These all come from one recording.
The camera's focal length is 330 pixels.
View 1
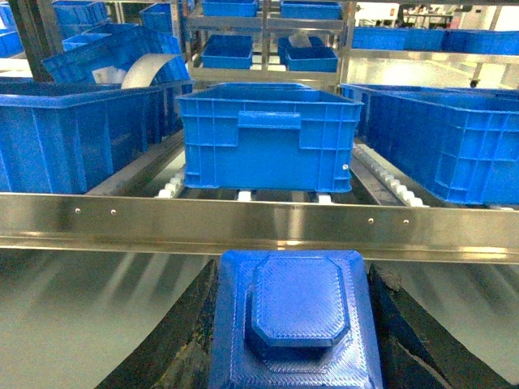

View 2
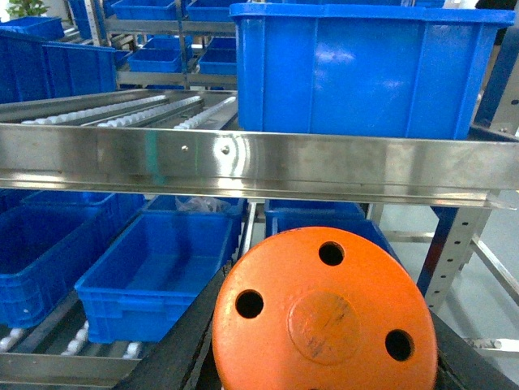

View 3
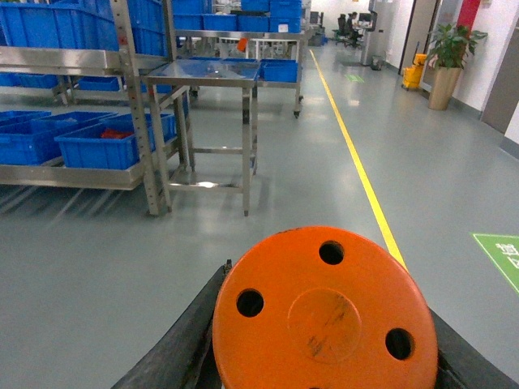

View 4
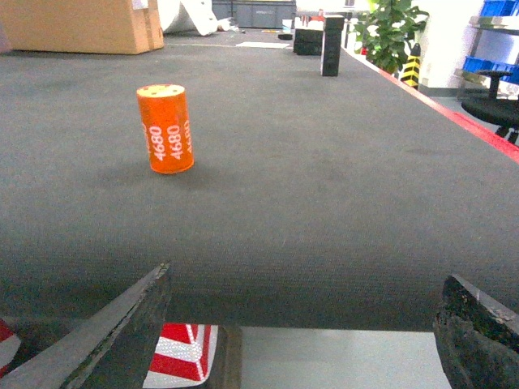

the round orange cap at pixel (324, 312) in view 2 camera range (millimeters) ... 64
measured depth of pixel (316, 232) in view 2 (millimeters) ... 72
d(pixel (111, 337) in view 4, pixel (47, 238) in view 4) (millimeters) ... 228
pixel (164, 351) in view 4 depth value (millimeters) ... 762
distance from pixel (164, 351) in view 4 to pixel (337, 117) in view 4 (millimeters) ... 649
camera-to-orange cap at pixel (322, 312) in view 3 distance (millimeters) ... 65
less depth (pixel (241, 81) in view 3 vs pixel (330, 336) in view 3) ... pixel (330, 336) in view 3
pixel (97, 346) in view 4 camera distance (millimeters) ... 67
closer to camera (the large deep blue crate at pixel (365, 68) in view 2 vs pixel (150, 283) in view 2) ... large deep blue crate at pixel (365, 68) in view 2
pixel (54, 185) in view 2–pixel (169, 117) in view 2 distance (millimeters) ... 495
